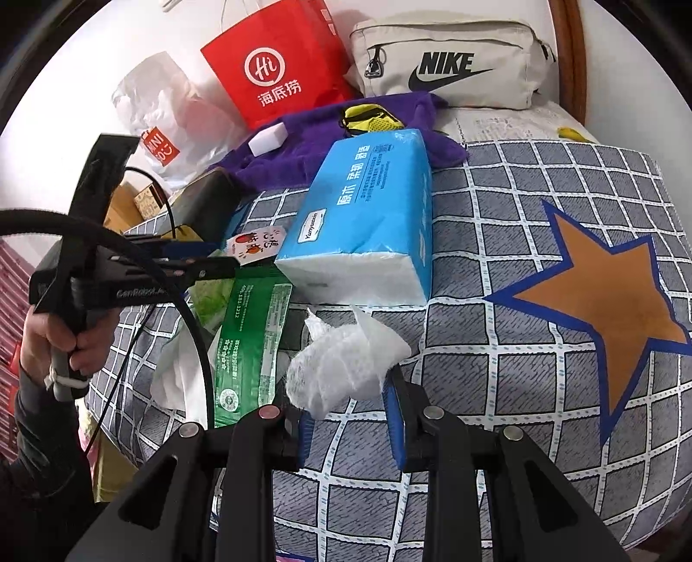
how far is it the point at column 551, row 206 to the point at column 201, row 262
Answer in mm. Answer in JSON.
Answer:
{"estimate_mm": 295}
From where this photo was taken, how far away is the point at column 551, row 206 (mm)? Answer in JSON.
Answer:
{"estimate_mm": 178}
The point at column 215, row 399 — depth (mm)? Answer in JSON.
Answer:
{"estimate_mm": 156}
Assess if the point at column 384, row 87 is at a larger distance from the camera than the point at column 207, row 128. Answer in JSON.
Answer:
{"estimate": false}
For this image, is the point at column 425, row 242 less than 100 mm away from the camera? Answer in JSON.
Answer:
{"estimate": false}
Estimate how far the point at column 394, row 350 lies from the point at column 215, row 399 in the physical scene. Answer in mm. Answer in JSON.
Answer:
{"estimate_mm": 132}
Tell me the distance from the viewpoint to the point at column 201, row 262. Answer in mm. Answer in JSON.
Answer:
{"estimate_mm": 176}
